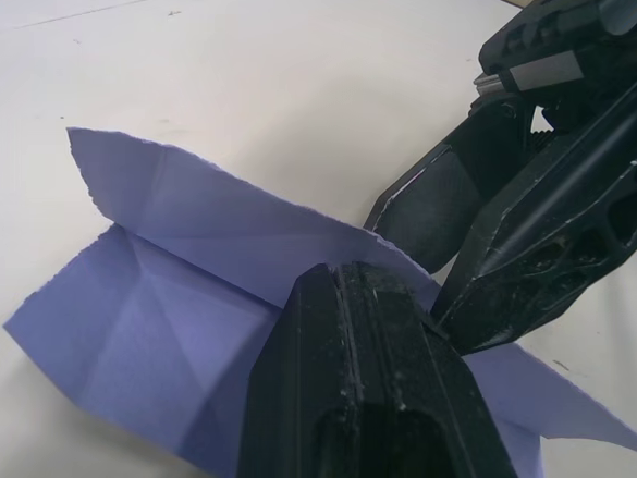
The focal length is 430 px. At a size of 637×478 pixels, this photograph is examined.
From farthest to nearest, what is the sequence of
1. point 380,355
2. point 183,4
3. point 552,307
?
point 183,4, point 552,307, point 380,355

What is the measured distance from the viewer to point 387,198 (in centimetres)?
12.0

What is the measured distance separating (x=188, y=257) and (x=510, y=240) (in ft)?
0.253

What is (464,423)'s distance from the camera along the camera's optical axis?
0.186ft

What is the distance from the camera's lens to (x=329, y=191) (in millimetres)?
189

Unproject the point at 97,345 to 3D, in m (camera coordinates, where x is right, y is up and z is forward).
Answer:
(-0.050, -0.024, 0.094)

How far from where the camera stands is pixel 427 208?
12.2 centimetres

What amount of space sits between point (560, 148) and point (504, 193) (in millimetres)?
14

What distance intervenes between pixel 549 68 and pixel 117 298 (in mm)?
120

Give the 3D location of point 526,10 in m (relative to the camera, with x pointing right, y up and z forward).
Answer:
(0.056, 0.062, 0.116)

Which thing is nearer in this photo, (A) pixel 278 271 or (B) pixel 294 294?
(B) pixel 294 294

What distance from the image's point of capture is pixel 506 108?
0.403 ft

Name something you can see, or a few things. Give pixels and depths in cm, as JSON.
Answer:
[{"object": "sheet", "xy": [179, 338], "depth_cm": 10.0}]

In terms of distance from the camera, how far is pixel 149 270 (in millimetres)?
107

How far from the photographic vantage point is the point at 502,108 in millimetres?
123

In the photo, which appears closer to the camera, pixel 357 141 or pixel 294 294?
pixel 294 294

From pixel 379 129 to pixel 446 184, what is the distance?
0.404 feet

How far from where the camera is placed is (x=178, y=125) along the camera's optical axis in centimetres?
19.9
